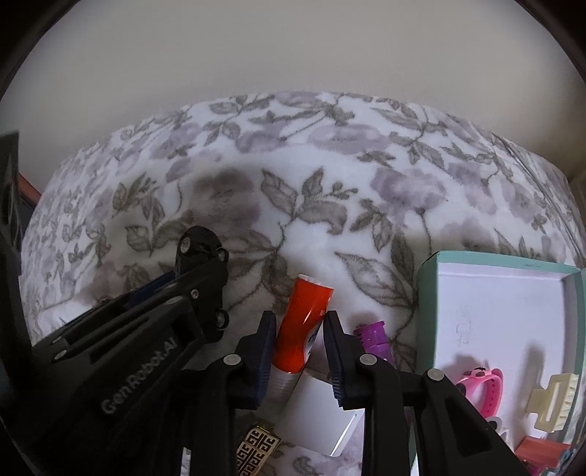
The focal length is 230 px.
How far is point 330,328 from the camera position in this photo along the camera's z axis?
0.099 meters

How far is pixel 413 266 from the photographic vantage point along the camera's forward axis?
0.143 metres

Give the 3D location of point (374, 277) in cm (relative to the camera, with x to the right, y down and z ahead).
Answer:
(5.2, 1.3, 14.4)

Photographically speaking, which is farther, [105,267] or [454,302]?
[105,267]

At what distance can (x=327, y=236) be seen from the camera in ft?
0.514

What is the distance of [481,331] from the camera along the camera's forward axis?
117 mm

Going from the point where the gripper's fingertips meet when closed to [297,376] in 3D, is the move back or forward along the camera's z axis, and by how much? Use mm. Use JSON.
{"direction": "back", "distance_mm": 21}

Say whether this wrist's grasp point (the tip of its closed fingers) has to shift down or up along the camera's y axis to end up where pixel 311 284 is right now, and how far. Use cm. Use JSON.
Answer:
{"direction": "up", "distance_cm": 2.4}

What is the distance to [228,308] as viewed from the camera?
0.147 metres

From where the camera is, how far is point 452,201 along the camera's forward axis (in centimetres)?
15.6

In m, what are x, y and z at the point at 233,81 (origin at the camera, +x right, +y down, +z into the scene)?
(-0.087, -0.244, 0.231)

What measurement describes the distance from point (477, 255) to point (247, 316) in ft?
0.519

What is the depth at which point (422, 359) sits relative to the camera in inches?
4.29

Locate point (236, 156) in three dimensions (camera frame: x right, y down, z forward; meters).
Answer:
(-0.057, -0.096, 0.194)

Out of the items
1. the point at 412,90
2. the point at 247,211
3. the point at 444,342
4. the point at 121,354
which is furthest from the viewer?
the point at 412,90

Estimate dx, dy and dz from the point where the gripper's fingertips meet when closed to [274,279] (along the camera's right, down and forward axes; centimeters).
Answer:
(-1.7, -2.2, 2.2)

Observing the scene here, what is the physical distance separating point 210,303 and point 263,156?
13.6 centimetres

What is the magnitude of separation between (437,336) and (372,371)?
56 millimetres

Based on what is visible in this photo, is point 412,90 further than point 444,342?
Yes

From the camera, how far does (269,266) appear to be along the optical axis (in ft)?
0.507

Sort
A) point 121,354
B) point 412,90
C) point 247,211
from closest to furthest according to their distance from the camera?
point 121,354, point 247,211, point 412,90

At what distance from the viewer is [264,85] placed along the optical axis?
23.5 cm

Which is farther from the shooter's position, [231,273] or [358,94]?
[358,94]

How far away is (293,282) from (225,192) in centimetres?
9.7

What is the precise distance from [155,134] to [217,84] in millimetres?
115

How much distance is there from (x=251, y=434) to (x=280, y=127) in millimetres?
262

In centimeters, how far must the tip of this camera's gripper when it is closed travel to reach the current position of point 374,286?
5.5
